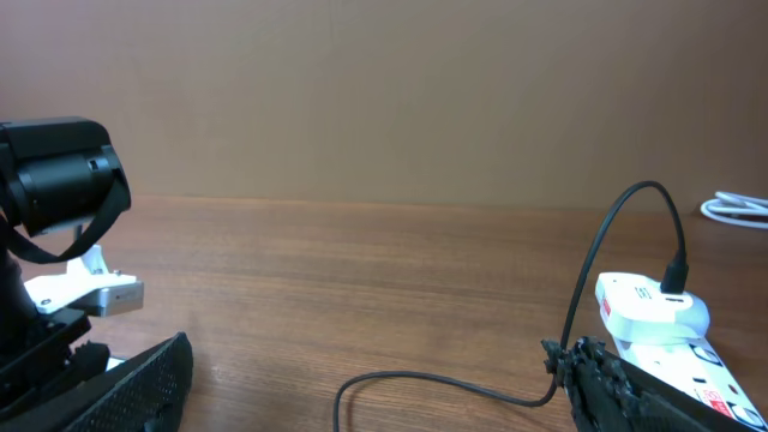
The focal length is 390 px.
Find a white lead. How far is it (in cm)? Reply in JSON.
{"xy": [738, 207], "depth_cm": 54.0}
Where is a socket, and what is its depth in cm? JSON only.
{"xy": [654, 315], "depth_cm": 29.5}
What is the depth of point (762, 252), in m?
0.47
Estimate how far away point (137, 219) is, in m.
0.65
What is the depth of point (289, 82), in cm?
60.6
